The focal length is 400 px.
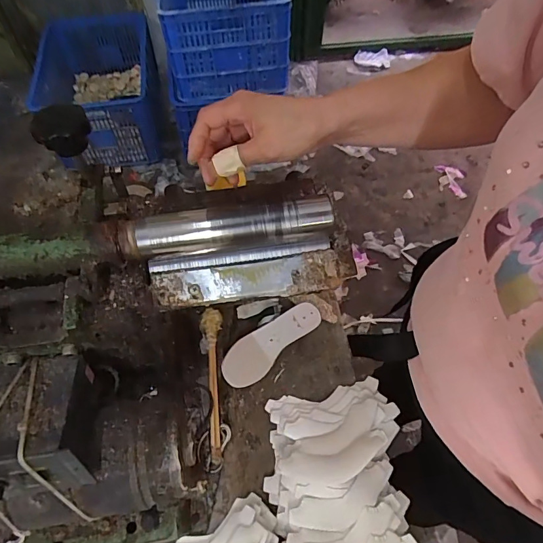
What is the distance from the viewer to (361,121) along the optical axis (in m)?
0.345

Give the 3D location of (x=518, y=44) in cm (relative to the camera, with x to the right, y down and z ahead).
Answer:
(17.1, -15.8, 28.6)

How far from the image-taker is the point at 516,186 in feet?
0.750

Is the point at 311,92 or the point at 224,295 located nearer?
the point at 224,295

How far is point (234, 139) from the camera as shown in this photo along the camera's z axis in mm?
370

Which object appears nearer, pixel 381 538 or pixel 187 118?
pixel 381 538

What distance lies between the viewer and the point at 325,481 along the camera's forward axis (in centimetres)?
42.3

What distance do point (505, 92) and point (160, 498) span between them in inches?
16.80

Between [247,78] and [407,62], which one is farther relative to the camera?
[407,62]

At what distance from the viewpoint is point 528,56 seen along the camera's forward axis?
283mm

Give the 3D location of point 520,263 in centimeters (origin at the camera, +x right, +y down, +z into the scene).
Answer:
(13.6, -0.4, 22.4)

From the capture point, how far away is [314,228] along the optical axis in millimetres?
344

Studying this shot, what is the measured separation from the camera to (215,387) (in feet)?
1.648

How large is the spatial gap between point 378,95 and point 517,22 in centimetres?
10.0

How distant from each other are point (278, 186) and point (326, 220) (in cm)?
8.4

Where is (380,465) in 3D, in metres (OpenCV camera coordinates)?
(0.121, 0.217, 0.450)

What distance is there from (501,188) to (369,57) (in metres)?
2.328

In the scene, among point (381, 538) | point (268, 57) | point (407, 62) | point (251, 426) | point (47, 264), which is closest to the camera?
point (47, 264)

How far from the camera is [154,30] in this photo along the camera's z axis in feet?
5.504

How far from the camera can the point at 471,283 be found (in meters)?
0.275

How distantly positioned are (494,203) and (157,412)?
1.018 feet

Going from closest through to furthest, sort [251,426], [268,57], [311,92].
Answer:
1. [251,426]
2. [268,57]
3. [311,92]

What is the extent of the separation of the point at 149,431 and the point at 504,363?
0.274 meters
